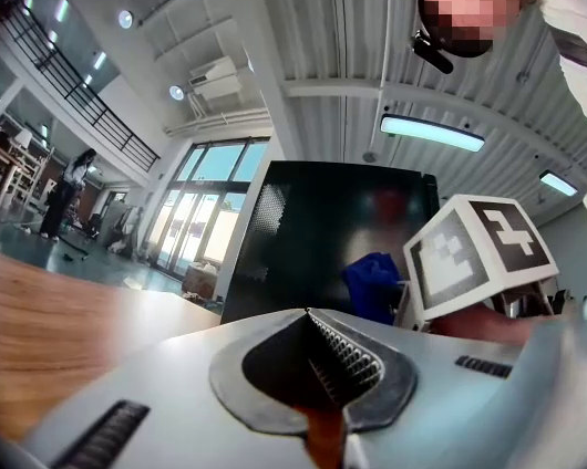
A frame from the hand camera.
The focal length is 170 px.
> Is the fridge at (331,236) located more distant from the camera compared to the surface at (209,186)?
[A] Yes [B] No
B
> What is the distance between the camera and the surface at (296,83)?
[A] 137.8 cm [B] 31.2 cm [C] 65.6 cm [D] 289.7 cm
A
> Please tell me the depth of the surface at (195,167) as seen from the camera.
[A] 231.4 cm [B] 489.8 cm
B
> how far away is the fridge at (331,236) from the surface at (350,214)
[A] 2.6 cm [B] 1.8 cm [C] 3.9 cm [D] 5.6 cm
D
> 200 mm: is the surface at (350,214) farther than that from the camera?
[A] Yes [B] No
A
